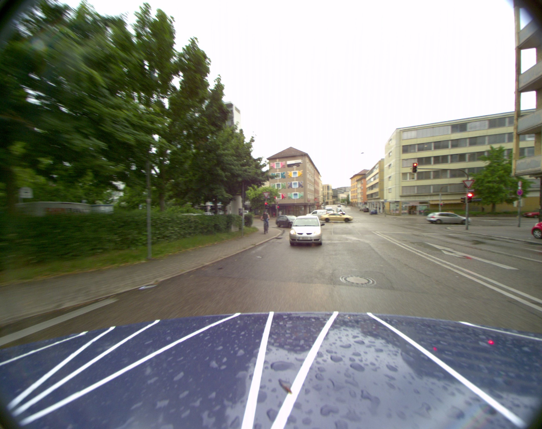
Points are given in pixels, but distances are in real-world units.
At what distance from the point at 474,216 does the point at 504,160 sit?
993cm

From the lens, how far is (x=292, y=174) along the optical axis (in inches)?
1954

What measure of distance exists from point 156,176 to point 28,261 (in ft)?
19.1

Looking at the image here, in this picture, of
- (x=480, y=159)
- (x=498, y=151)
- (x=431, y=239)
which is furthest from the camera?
(x=480, y=159)

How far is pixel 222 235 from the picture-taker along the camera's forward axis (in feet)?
40.0

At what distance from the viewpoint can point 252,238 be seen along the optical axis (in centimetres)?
1364

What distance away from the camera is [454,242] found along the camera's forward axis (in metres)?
10.7

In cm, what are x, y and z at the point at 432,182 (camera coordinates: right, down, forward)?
(3400, -718, 4039)

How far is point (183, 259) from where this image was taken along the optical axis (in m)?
7.32

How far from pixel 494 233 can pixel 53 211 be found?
2550 centimetres

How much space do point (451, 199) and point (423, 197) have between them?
5.02m

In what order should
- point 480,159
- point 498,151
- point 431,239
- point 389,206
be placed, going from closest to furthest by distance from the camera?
1. point 431,239
2. point 498,151
3. point 480,159
4. point 389,206

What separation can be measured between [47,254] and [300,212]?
50392 mm

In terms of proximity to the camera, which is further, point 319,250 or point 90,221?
point 319,250

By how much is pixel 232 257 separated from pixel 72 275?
4.57m

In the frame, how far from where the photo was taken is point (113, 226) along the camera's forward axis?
6.67 metres

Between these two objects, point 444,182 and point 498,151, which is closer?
point 498,151

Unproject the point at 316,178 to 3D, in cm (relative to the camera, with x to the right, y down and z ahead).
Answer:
(1646, -1378, 7001)

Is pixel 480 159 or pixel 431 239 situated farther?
pixel 480 159

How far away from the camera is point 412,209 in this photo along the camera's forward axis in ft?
149

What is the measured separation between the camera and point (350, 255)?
7.71 meters

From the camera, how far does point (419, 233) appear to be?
1519 centimetres

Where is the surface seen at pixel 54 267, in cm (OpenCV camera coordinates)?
(-602, 140, 527)
